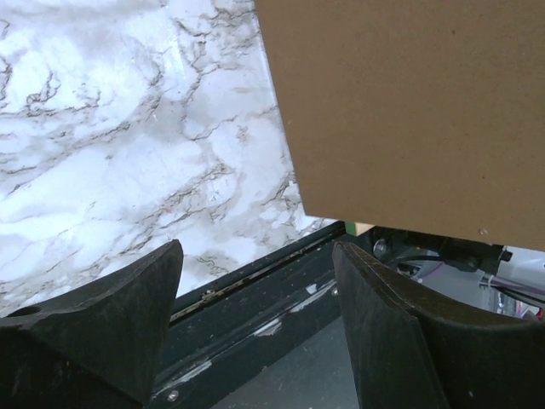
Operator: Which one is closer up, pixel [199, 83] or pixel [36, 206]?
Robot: pixel [36, 206]
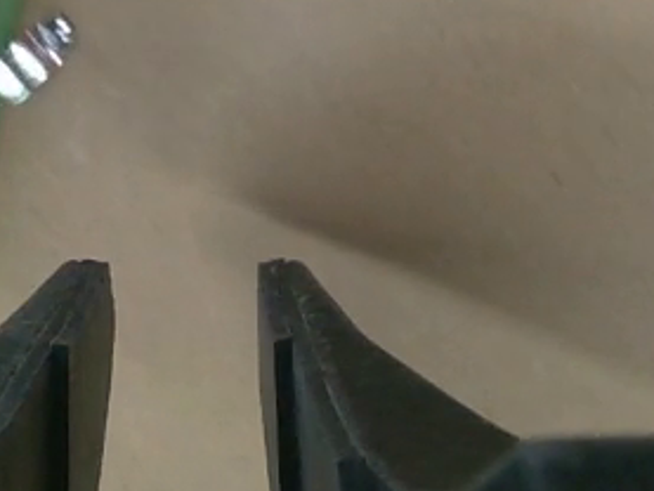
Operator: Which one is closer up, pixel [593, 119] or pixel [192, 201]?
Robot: pixel [593, 119]
